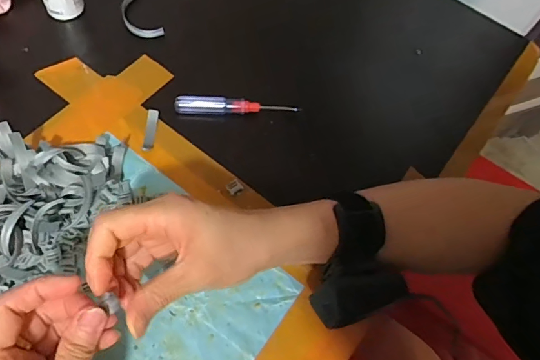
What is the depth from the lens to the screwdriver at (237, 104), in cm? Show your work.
Edges: (174, 105), (300, 108)
True size across the line of sight ≈ 12.4 cm
Size in the image = sqrt((300 - 174)^2 + (108 - 105)^2) = 126 px
Focal length ≈ 430 px
Depth = focal length * true size / size in the image = 430 * 12.4 / 126 = 42.3 cm
